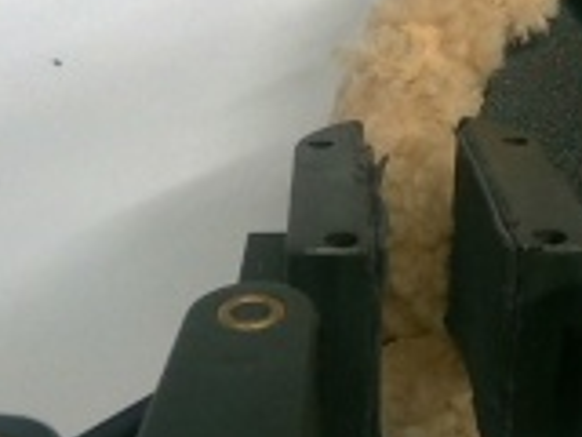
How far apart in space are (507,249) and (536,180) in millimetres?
16

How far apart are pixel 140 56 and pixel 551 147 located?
0.230 ft

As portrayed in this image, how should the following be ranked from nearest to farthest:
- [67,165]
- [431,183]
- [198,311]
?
[198,311] → [431,183] → [67,165]

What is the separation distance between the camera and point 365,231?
8.2 cm

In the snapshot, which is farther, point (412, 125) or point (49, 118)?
point (49, 118)

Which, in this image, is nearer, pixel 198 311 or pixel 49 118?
pixel 198 311

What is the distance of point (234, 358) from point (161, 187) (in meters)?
0.064

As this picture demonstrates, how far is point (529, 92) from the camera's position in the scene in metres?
0.127

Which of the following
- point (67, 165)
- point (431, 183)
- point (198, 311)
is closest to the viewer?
point (198, 311)

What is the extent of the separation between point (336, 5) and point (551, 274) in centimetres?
8.3

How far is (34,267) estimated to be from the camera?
0.122 m

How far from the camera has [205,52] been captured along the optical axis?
138mm

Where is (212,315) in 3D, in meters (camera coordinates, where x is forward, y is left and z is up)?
(0.076, 0.007, -0.009)

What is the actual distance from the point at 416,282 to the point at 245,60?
0.055 meters

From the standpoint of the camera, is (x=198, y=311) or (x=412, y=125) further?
(x=412, y=125)

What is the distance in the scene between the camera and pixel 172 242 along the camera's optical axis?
12.6 centimetres

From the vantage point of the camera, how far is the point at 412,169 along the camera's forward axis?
107mm

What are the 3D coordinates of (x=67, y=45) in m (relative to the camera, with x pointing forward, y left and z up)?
(0.135, 0.037, 0.029)

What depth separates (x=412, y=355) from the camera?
102 mm

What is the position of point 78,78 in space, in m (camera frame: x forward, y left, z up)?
(0.134, 0.035, 0.023)

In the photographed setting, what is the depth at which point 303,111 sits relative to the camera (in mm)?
136

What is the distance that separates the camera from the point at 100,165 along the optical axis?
12.9cm

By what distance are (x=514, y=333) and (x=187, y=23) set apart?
86 millimetres
